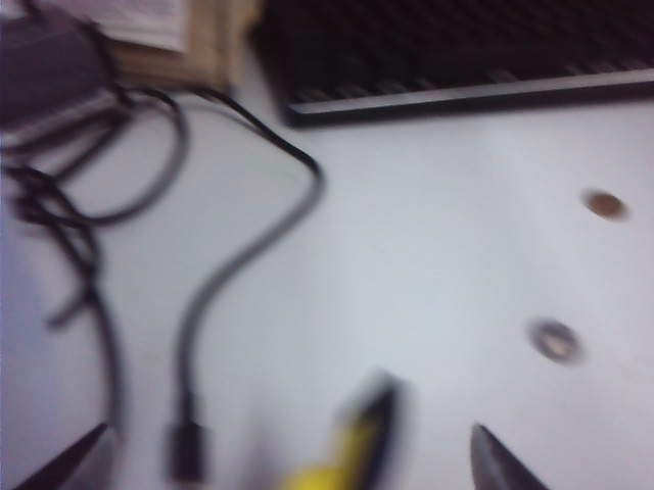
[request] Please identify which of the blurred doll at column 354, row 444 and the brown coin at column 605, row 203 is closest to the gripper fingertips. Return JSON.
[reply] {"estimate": "blurred doll"}
